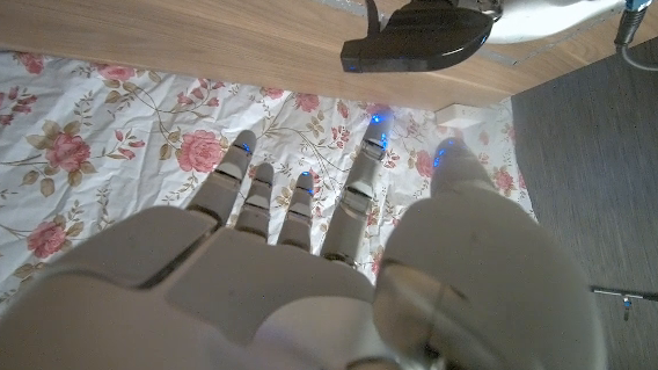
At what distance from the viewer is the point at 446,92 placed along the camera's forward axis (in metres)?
0.72

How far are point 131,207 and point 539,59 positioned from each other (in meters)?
0.89

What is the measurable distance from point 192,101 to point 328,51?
11.03 inches

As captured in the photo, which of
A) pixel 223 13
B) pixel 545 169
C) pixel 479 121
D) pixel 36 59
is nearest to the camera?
pixel 223 13

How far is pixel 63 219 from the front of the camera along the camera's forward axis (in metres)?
0.40

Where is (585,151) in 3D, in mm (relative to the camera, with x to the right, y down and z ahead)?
(1491, -181, 1533)

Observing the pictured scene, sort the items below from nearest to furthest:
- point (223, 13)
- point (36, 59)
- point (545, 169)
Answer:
point (223, 13) → point (36, 59) → point (545, 169)

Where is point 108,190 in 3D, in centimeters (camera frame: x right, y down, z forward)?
(-37.0, 0.9, 42.7)

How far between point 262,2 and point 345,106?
355 millimetres

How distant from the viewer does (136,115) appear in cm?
46.0

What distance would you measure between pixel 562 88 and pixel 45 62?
224.7 centimetres

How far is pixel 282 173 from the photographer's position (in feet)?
1.86

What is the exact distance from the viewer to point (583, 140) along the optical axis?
1.54 meters

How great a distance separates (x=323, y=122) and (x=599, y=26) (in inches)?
22.14

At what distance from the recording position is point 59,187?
0.40 meters

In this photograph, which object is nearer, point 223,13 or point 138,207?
point 223,13

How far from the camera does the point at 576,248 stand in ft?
5.21

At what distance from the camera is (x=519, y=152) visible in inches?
69.66

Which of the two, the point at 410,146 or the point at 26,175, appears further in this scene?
the point at 410,146

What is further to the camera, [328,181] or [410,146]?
[410,146]

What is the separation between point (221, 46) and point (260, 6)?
0.369 feet

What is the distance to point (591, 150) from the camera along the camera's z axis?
59.68 inches

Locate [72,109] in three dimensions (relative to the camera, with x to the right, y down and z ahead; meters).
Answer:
(-0.423, -0.115, 0.420)
